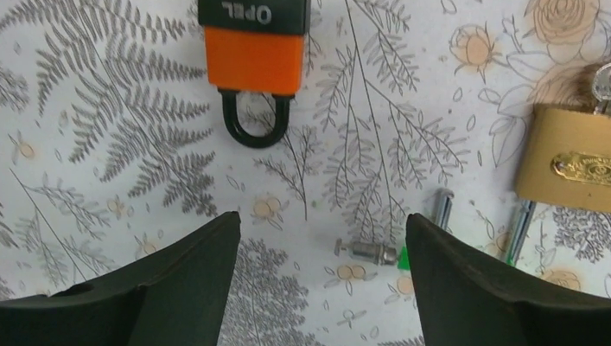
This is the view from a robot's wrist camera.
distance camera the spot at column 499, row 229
19.2 centimetres.
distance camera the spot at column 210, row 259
11.3 centimetres.
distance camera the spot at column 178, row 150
20.5 centimetres.
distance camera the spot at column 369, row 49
17.0 centimetres.
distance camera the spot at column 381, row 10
16.3 centimetres.
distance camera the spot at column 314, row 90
18.1 centimetres.
